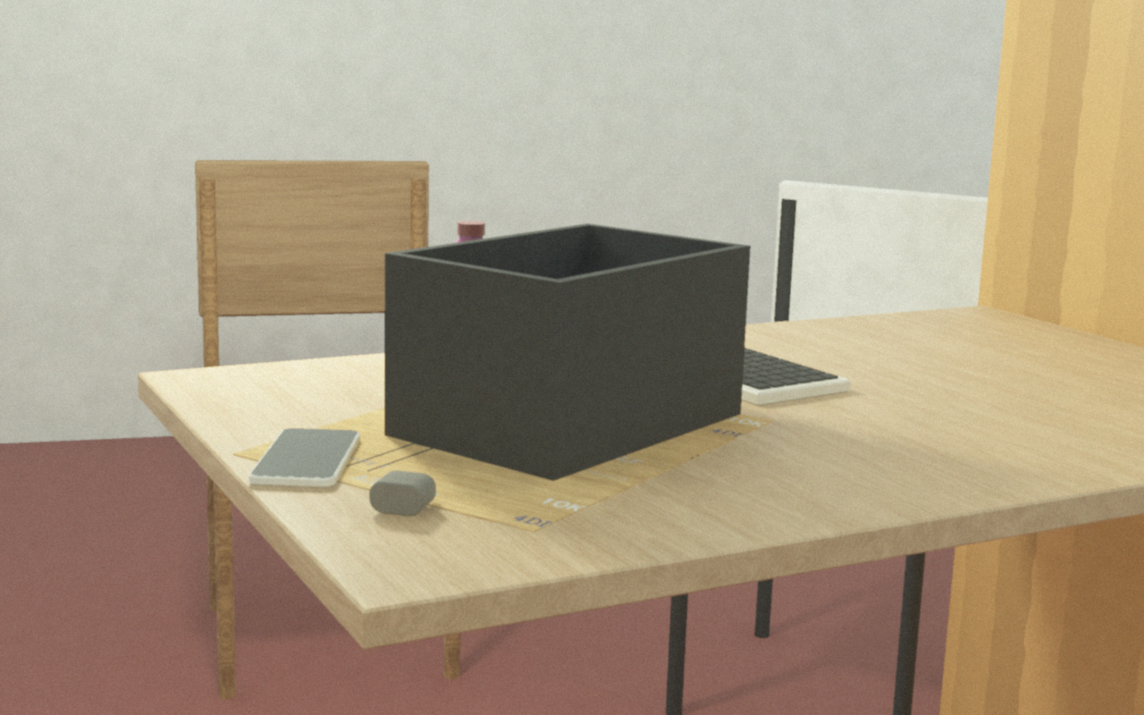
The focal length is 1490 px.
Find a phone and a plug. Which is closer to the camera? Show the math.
Phone: at (306, 458), depth ≈ 127.4 cm
Plug: at (402, 492), depth ≈ 115.7 cm
Compare the depths: 115.7 < 127.4
Answer: plug
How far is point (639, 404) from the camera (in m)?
1.344
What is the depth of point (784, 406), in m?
1.533
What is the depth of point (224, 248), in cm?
269.7
